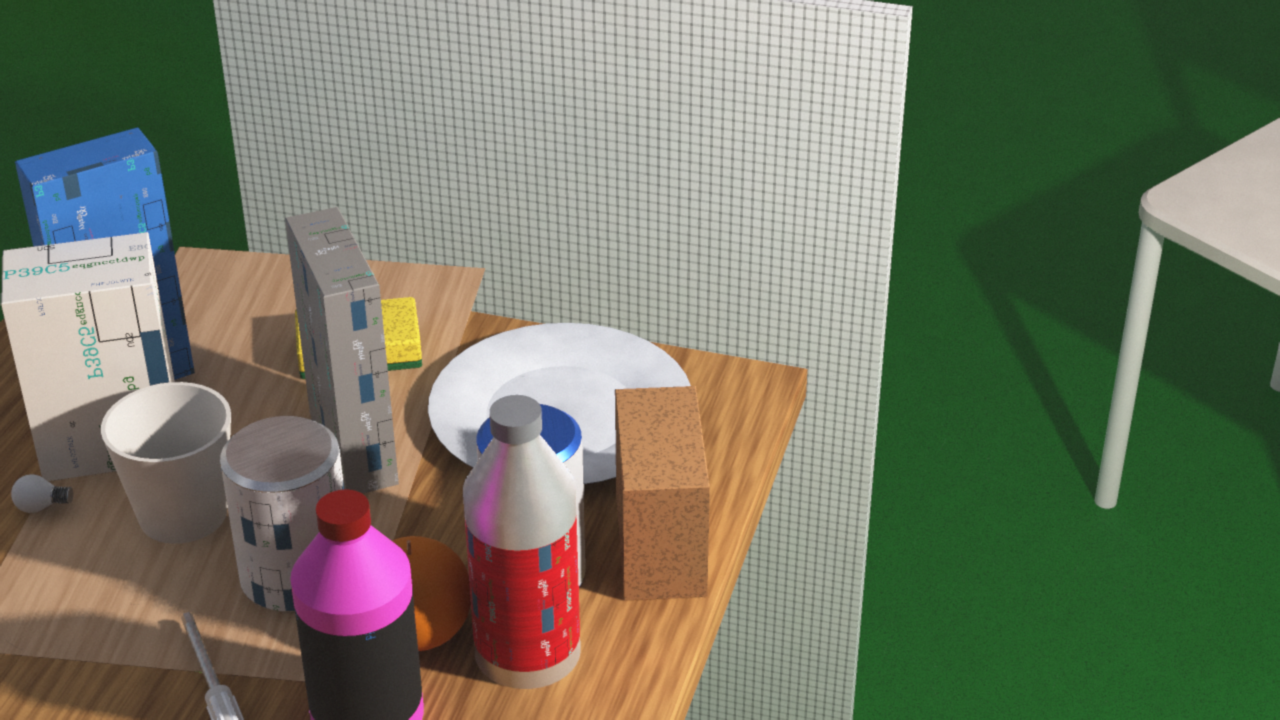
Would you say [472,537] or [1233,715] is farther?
[1233,715]

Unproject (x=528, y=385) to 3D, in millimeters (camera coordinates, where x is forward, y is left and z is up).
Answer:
(1503, 82, -19)

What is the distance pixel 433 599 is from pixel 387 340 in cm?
31.4

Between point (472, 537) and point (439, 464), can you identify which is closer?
point (472, 537)

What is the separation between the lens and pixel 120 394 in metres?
1.39

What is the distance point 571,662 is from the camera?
127.0cm

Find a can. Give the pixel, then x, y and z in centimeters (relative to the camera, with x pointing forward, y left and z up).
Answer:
[276,500], at (125.5, 22.4, -8.7)

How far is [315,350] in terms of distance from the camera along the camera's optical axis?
1.39m

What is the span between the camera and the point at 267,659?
1283 mm

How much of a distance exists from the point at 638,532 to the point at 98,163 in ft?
1.49

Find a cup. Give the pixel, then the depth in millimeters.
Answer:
(177,483), 1329 millimeters

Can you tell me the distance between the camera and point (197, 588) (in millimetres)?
1335

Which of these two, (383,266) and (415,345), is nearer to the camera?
(415,345)

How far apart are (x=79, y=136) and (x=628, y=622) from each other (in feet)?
7.74

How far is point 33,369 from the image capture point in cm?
136.6

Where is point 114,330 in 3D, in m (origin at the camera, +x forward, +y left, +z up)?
(1.363, 0.352, 0.020)

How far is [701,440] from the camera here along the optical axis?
4.289 feet

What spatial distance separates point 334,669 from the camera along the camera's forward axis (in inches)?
46.34

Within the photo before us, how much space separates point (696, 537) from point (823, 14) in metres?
0.57
